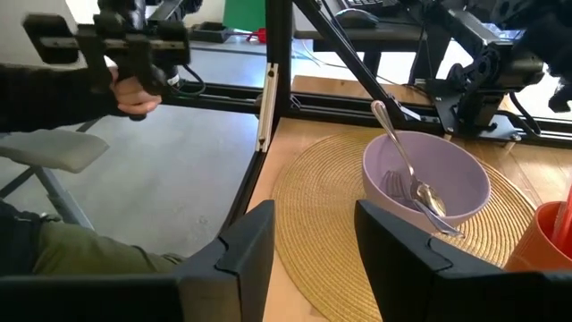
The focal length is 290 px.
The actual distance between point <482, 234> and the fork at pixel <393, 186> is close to 0.124 m.
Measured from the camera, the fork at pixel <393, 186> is 0.415 m away.
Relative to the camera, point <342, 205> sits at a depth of 0.401 m.
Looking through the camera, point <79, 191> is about 1.472 m away.
